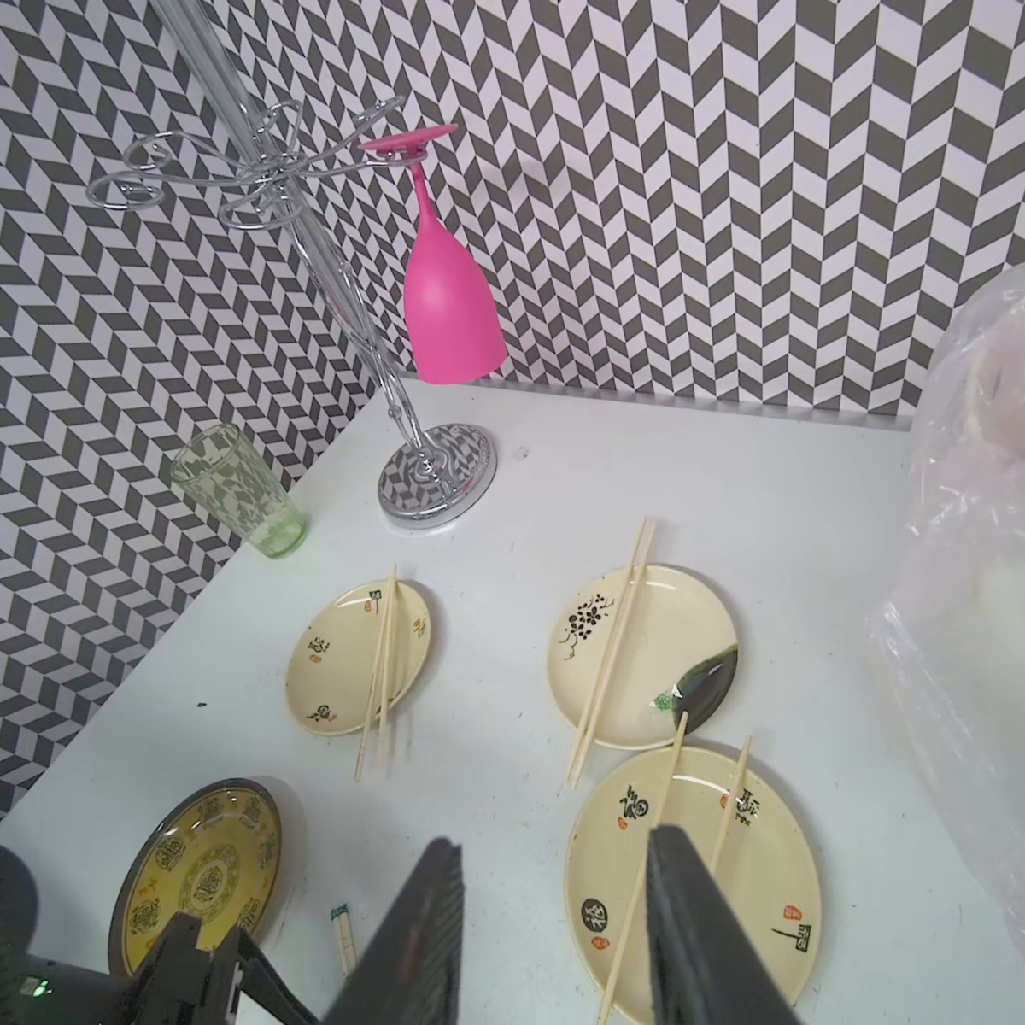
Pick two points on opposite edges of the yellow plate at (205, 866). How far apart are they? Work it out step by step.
Physical size ≈ 14.3 cm
Edges: (118, 898), (281, 843)
Size in the image = √((281 - 118)² + (898 - 843)²) = 172 px
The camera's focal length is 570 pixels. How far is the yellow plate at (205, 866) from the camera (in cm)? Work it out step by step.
Distance from the camera = focal length × physical size / size in the image = 570 × 14.3 / 172 = 47.4 cm
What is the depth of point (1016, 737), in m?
0.18
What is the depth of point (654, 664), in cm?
45.8
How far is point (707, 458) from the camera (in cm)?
58.2
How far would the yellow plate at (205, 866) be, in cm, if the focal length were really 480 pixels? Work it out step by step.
Distance from the camera = focal length × physical size / size in the image = 480 × 14.3 / 172 = 39.9 cm
